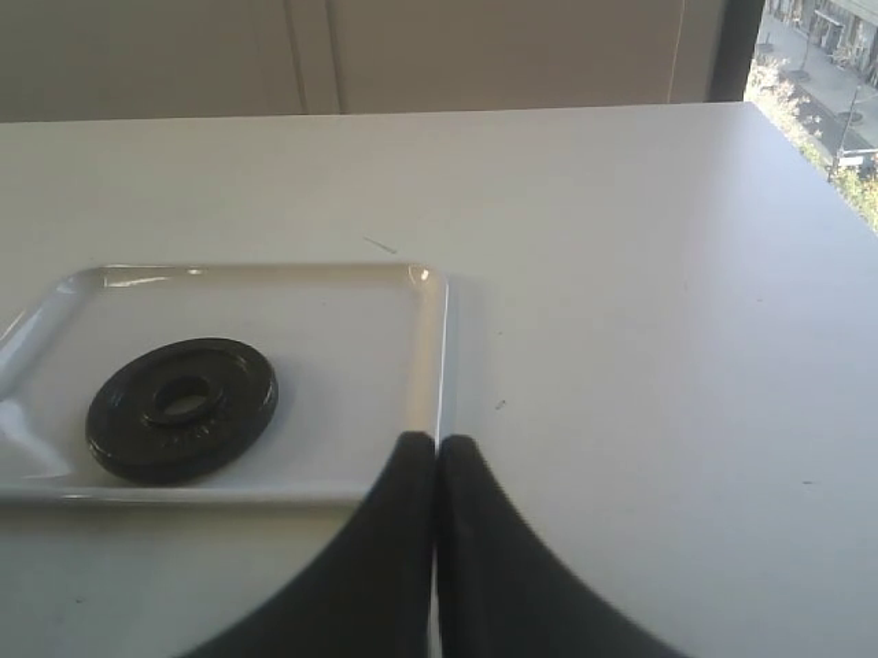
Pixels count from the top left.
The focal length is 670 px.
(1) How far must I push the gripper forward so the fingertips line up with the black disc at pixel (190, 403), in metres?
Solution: 0.227
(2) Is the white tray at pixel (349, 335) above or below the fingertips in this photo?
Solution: above
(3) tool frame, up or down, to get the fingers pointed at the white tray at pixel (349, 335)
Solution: down
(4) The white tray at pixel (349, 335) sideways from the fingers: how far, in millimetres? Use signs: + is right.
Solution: -51
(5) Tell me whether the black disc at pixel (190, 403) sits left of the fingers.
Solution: yes
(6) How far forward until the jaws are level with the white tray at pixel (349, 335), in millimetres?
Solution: 286
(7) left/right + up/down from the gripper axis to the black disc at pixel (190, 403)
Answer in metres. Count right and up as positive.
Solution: (-0.131, -0.110)
